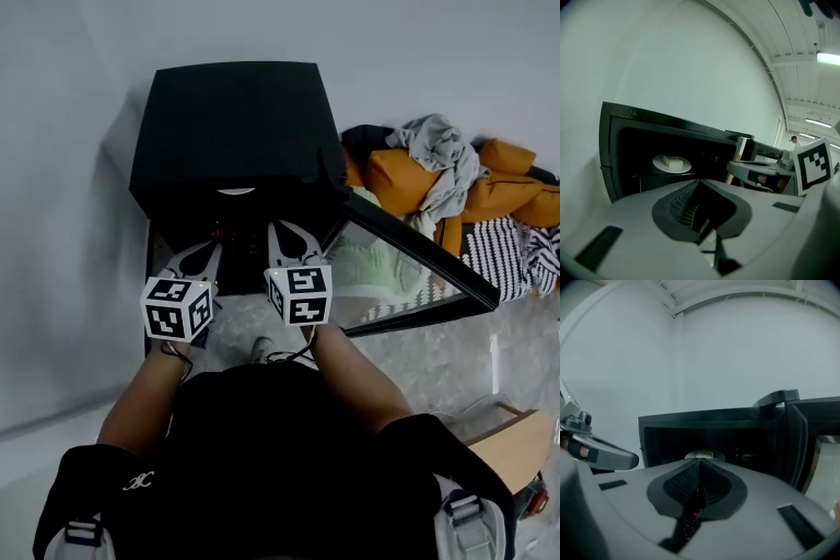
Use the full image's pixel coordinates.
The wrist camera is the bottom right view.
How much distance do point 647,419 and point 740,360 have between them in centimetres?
71.3

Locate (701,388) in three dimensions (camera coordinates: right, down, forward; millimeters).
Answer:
(15, -256, 657)

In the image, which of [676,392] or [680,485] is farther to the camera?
[676,392]

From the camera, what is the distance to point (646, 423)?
8.50 inches

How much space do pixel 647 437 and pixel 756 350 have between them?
0.88 m

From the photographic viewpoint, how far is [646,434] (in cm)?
23.6

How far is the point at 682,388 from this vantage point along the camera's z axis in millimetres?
735

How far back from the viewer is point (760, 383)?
18.38 inches

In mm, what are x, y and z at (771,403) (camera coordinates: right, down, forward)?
(90, -20, 84)

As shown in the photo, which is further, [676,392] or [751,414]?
[676,392]

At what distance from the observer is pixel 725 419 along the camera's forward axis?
12.8cm

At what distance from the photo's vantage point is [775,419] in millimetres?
94

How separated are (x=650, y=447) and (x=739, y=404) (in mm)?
569

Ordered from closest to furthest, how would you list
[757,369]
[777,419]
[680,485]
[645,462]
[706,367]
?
1. [680,485]
2. [777,419]
3. [645,462]
4. [757,369]
5. [706,367]

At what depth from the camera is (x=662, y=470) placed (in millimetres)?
65

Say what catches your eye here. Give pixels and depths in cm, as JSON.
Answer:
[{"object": "plate", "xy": [705, 455], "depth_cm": 27.8}]

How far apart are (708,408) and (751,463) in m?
0.53

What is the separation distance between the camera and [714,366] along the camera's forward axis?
1.966 ft
